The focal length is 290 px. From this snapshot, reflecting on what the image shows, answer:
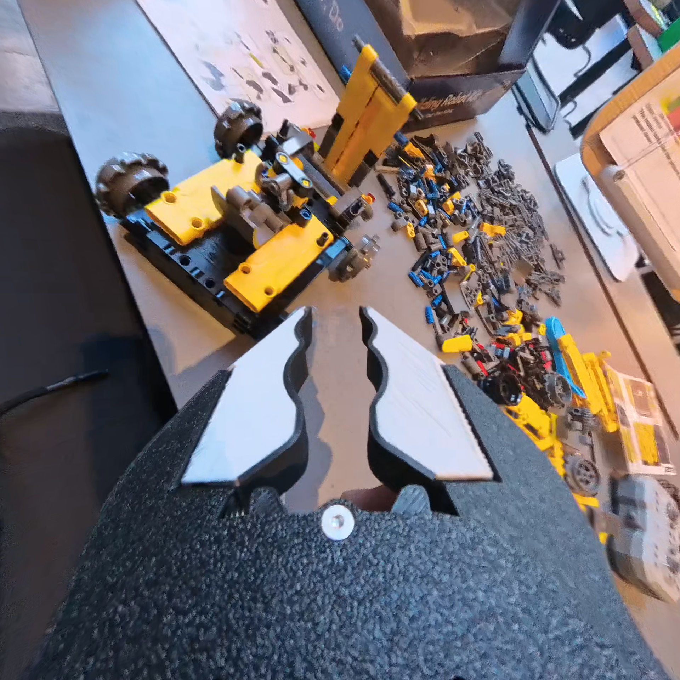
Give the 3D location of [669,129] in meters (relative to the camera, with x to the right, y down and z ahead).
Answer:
(0.395, -0.252, 0.342)

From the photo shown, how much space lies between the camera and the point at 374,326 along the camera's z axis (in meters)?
0.119

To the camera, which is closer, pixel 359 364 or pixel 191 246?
pixel 191 246

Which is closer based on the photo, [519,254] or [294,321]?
[294,321]

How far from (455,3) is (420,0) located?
0.038 m

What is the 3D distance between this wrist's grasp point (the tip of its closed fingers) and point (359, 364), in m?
0.071

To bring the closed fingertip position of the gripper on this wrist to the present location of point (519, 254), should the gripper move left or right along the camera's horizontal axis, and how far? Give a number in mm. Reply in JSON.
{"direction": "right", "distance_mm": 212}

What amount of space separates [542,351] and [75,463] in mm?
430

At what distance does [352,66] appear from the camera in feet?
0.867

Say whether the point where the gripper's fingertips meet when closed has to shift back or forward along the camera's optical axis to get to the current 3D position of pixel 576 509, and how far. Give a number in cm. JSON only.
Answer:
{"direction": "back", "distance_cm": 9.5}

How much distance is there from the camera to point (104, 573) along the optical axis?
0.048m

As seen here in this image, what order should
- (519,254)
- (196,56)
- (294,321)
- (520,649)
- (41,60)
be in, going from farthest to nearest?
(519,254)
(196,56)
(41,60)
(294,321)
(520,649)

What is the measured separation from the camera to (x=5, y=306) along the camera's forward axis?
0.199m

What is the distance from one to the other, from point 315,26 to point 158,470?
1.275ft

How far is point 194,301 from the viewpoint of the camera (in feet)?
0.565

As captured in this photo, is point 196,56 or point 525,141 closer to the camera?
point 196,56

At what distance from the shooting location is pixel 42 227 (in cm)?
21.6

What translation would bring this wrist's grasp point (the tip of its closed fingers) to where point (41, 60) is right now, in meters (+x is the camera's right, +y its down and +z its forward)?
(-0.172, -0.148, 0.013)

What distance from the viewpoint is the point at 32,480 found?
184 millimetres

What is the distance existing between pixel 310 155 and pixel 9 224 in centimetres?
22.5

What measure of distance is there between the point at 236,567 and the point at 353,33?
36.7 centimetres

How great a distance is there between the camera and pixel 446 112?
1.033 feet

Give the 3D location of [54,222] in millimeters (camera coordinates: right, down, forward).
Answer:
(-220, -90, 220)

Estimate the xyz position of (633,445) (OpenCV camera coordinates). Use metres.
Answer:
(0.371, 0.133, 0.360)

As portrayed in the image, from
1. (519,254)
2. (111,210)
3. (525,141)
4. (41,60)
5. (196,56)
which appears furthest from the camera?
(525,141)

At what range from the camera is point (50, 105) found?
0.761m

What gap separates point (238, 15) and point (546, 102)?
556 millimetres
